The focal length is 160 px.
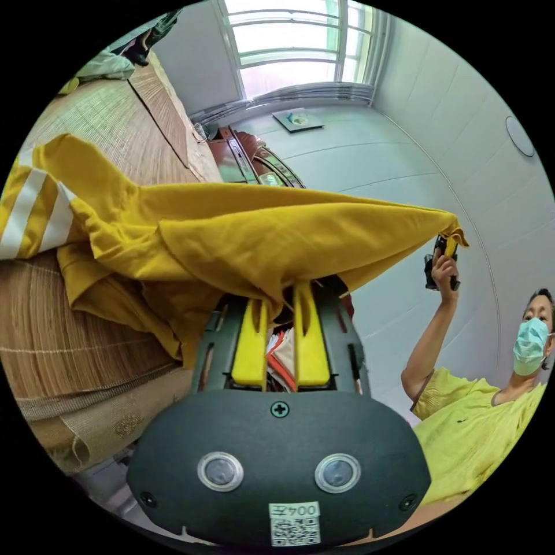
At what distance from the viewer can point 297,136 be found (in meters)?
1.763

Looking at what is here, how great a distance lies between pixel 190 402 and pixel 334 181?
2111mm

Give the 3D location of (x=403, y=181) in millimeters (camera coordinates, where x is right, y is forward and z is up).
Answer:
(1633, 1545, 1356)

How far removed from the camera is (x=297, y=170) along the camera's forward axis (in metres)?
1.692

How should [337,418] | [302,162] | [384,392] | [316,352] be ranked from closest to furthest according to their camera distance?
1. [337,418]
2. [316,352]
3. [384,392]
4. [302,162]

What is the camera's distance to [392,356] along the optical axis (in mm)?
1359

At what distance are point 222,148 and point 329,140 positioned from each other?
1456 mm

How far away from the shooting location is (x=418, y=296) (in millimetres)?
1380

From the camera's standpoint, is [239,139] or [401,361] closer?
[401,361]

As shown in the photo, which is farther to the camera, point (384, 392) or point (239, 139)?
point (239, 139)

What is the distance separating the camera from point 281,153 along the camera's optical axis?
175.0cm

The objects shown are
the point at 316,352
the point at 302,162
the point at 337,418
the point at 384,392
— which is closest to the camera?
the point at 337,418

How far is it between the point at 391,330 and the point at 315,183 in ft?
5.895

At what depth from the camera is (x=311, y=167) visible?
1.682 m

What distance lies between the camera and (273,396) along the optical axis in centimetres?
5.0

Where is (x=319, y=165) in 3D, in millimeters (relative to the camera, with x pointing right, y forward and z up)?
(467, 1674, 1444)

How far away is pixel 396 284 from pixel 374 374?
95.8 centimetres

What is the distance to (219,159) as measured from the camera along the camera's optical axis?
1454 millimetres

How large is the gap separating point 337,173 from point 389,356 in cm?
213.8

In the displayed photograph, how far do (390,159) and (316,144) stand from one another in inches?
43.03

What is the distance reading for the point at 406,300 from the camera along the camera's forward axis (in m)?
1.396

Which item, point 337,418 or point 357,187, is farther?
point 357,187

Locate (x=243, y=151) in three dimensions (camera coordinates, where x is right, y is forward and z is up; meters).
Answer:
(-0.475, 1.619, 1.650)
